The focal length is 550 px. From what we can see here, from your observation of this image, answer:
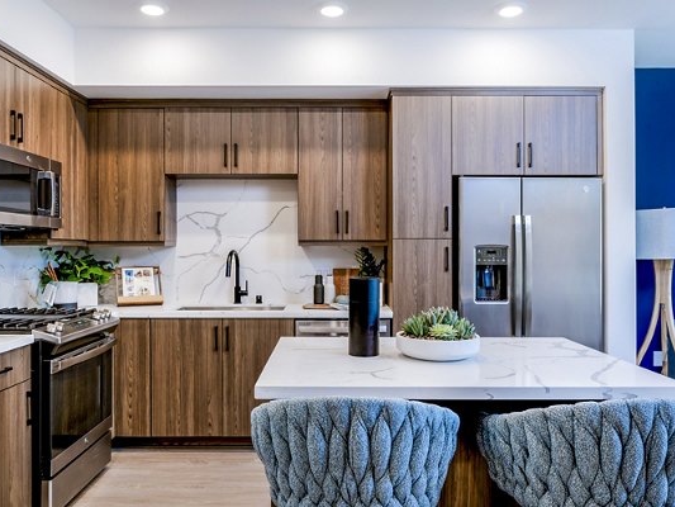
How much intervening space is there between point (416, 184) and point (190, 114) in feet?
5.21

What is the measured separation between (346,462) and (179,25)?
9.85 feet

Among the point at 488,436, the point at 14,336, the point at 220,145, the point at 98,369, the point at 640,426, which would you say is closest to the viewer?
the point at 640,426

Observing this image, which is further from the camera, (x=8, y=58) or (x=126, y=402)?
(x=126, y=402)

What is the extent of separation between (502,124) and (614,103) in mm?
717

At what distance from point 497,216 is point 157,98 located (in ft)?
7.74

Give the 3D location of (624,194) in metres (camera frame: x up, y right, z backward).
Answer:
(0.37, 1.81, -3.51)

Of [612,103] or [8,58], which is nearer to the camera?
[8,58]

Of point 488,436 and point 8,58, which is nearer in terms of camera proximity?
point 488,436

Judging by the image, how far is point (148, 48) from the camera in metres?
3.44

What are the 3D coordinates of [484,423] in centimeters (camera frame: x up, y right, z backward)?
(-49, 42, -158)

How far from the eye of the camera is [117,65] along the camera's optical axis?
3.42 meters

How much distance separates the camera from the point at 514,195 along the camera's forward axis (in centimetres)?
347

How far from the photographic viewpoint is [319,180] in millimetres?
3764

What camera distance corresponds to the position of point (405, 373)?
1.73 metres

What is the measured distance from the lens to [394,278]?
352 cm

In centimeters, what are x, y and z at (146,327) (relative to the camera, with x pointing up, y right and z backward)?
(-47, -122, -350)

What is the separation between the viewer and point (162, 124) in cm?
372

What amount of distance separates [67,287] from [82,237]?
366mm

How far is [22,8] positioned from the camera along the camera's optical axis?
2.83 metres

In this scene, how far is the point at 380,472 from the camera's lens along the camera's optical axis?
4.25 feet

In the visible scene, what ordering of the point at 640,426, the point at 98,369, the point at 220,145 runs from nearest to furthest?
the point at 640,426 → the point at 98,369 → the point at 220,145

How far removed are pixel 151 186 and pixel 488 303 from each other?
235 cm
